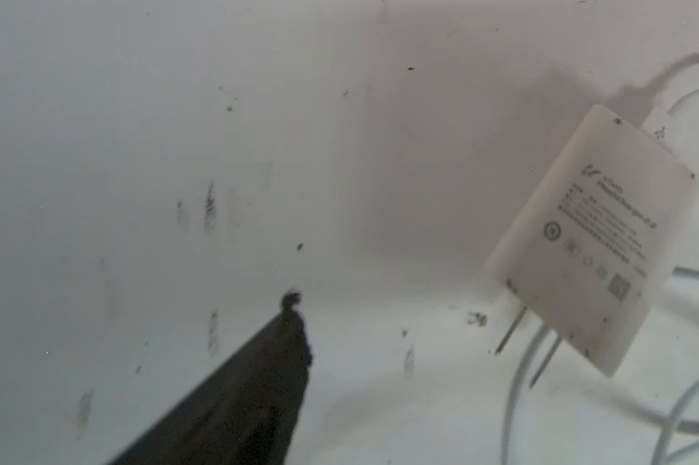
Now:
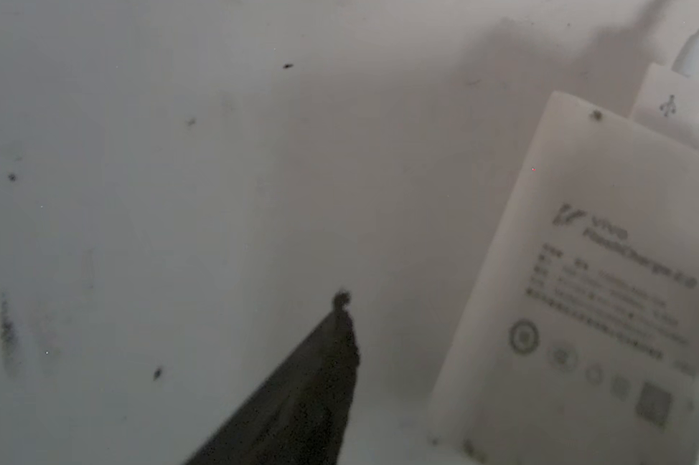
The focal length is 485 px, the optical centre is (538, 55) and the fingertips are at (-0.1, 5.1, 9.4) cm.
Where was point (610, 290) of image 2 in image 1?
[606, 218]
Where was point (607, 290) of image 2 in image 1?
[604, 217]
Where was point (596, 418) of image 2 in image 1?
[585, 286]
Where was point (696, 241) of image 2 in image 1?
[661, 204]
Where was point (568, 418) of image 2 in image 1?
[569, 282]
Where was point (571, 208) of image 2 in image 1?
[592, 168]
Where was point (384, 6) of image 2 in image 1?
[476, 42]
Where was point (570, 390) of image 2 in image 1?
[573, 266]
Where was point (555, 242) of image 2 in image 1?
[579, 184]
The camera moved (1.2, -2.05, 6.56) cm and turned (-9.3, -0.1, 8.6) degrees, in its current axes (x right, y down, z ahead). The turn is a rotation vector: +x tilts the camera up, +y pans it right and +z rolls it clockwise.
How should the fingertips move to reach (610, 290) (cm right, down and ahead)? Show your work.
Same point in image 1: (606, 218)
Lens distortion: small
Corrected for the turn = (606, 218) rotated by (9.3, 0.1, -8.6) degrees = (621, 123)
Parallax in y = 123 - 290 = -167 px
Pixels from centre = 123 - 55 = 68 px
Depth = (focal length * move down - pixels from centre * move ahead) / parallax = (485 * (-2.05) - 68 * 6.56) / (-167) = (-994.25 - 446.08) / (-167) = -1440.33 / (-167) = 8.6 cm
Right of the camera ≈ 1.3 cm
Down from the camera ≈ 3.9 cm
From the fingertips = (right, down, depth) - fingertips = (1.3, 3.9, 8.6) - (-0.1, 5.1, 9.4) = (1.4, -1.2, -0.8) cm
Between the fingers? maybe
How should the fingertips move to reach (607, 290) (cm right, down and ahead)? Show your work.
Same point in image 1: (604, 217)
Lens distortion: small
Corrected for the turn = (604, 217) rotated by (9.3, 0.1, -8.6) degrees = (619, 122)
Parallax in y = 122 - 290 = -168 px
Pixels from centre = 122 - 55 = 67 px
Depth = (focal length * move down - pixels from centre * move ahead) / parallax = (485 * (-2.05) - 67 * 6.56) / (-168) = (-994.25 - 439.52) / (-168) = -1433.77 / (-168) = 8.5 cm
Right of the camera ≈ 1.2 cm
Down from the camera ≈ 3.9 cm
From the fingertips = (right, down, depth) - fingertips = (1.2, 3.9, 8.5) - (-0.1, 5.1, 9.4) = (1.3, -1.2, -0.9) cm
Between the fingers? maybe
